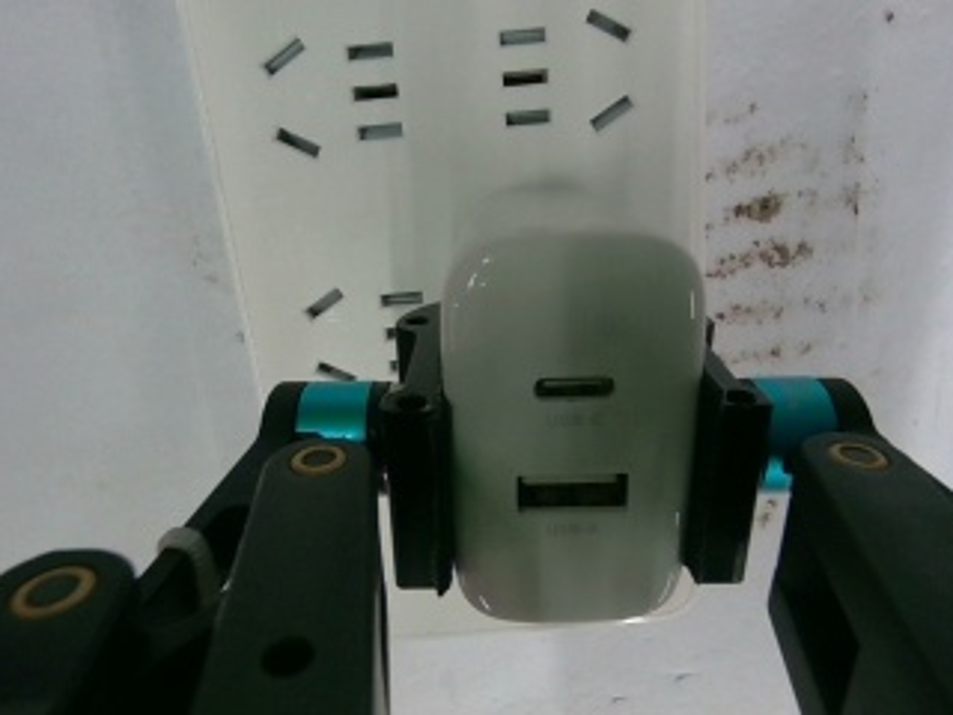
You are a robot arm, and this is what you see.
Operator: need width of the white charger at (570, 296)
Robot: 3.2 centimeters
Operator: For this image, determine the depth of the white charger at (570, 296).
Robot: 8.1 centimeters
Operator: Whats the length of the white charger at (570, 296)
Robot: 6.9 centimeters
